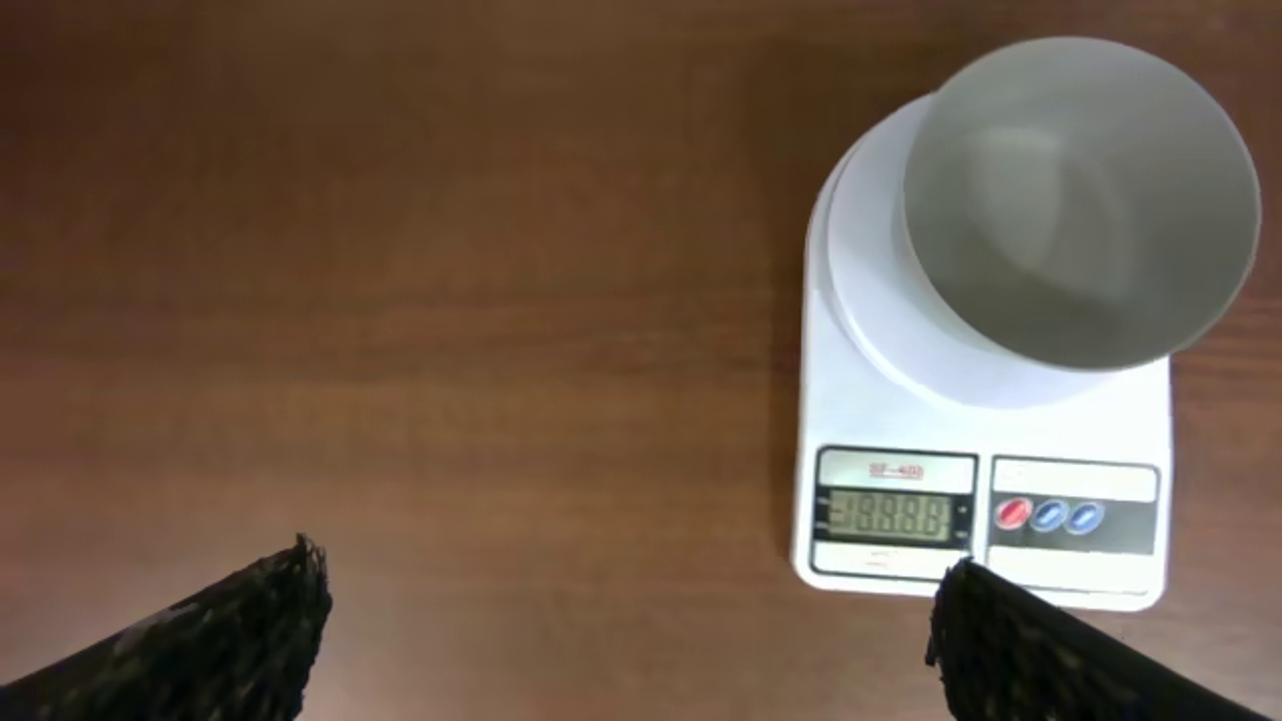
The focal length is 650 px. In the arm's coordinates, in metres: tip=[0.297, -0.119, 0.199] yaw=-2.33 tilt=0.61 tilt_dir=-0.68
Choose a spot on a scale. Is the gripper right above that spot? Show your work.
Scale: pixel (880, 361)
Where the gripper would land: (665, 501)
Error right in the image ≈ 0.089 m
Error up in the image ≈ 0.060 m
Image right, in the arm's axes = (cos(yaw), sin(yaw)) = (cos(-2.33), sin(-2.33)) = (-0.688, -0.725)
Image up, in the arm's axes = (-sin(yaw), cos(yaw)) = (0.725, -0.688)
Move = error right * image right + error up * image up = 0.089 * (-0.688, -0.725) + 0.060 * (0.725, -0.688) = (-0.018, -0.106) m
Goal = tip + move = (0.297, -0.119) + (-0.018, -0.106) = (0.279, -0.225) m
Length of the move = sqrt((-0.018)^2 + (-0.106)^2) = 0.108 m
Lined up (within 0.02 m)? 0.108 >= 0.02, so no
